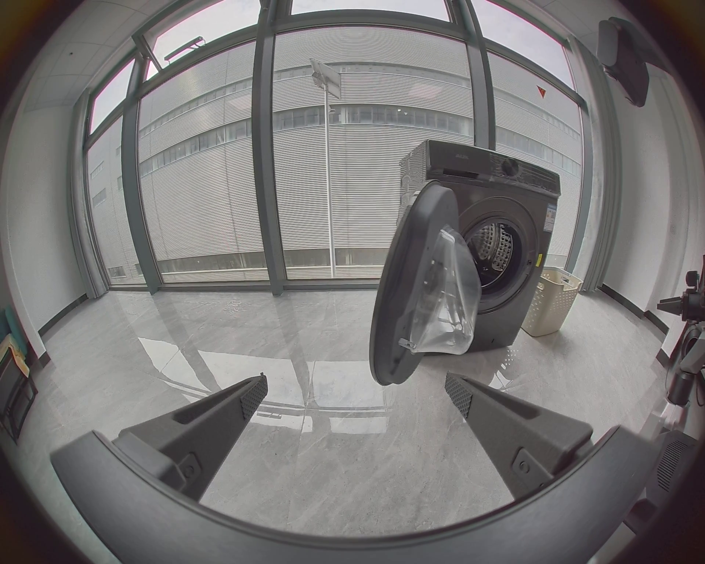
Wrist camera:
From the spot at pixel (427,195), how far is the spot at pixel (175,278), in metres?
My estimate is 2.194 m.

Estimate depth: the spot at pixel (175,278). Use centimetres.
Estimated at 146.1 cm.

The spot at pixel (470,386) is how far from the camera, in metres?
About 0.075 m.

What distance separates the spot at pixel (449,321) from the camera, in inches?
Its depth is about 11.8 in.

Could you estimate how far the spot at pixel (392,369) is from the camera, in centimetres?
That's 28.9 cm.

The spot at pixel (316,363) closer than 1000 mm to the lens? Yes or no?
Yes

